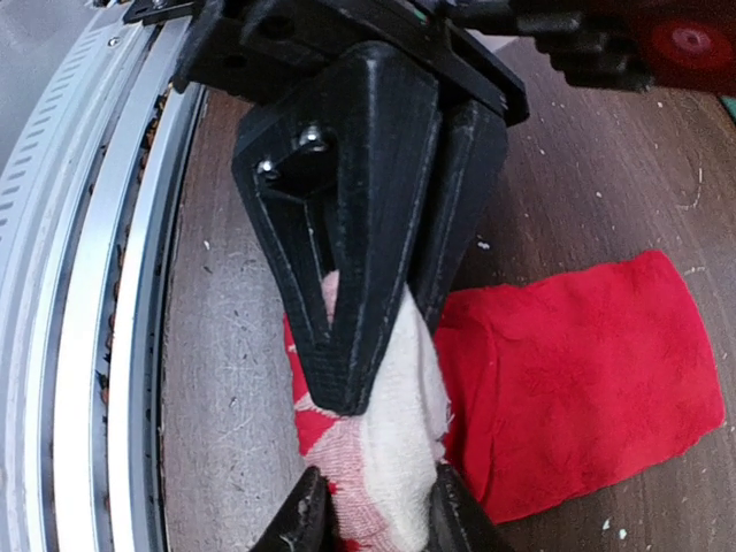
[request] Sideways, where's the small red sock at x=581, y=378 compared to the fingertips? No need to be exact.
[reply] Right 7 cm
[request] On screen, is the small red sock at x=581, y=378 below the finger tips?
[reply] No
